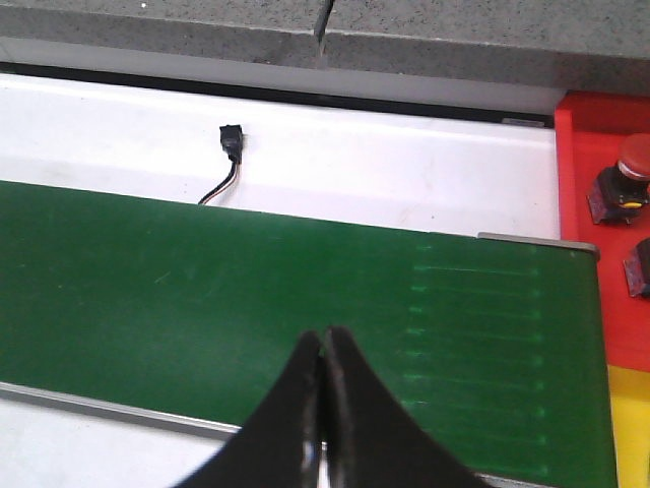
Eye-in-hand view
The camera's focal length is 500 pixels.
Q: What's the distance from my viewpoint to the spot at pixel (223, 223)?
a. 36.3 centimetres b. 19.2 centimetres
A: a
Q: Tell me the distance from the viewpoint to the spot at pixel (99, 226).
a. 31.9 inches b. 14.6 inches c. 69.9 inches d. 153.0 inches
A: b
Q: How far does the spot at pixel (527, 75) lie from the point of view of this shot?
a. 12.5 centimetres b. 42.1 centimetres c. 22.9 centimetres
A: b
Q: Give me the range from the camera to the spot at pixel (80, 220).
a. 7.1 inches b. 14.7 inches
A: b
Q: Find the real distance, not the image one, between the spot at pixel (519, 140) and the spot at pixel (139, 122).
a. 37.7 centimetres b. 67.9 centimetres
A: a
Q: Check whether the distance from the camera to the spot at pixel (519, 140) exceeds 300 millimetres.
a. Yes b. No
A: a
